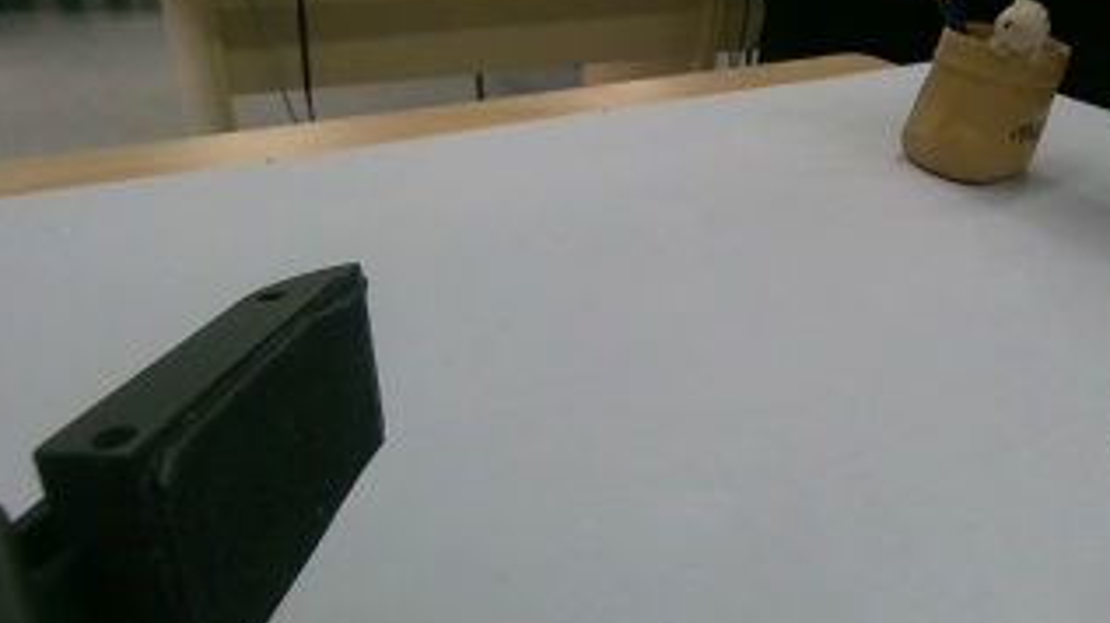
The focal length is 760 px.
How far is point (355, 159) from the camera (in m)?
0.386
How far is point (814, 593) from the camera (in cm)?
19.1
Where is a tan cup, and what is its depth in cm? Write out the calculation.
Location: (978, 117)
Edge pixels: (956, 180), (1000, 54)
Size in the image = √((1000 − 956)² + (180 − 54)²) = 133 px
True size ≈ 7.2 cm
Distance = focal length × true size / size in the image = 760 × 7.2 / 133 = 41.1 cm
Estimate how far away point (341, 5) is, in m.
1.470
